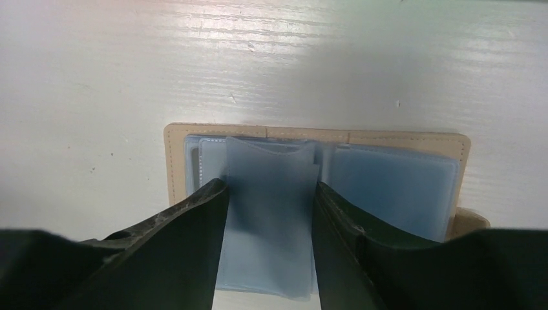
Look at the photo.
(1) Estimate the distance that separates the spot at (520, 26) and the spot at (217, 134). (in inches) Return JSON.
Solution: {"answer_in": 6.0}
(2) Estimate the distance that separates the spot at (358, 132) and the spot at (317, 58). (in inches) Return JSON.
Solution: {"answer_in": 1.7}
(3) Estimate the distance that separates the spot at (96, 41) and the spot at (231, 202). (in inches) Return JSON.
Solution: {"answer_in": 4.5}
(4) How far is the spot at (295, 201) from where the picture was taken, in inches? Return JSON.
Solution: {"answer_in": 6.0}
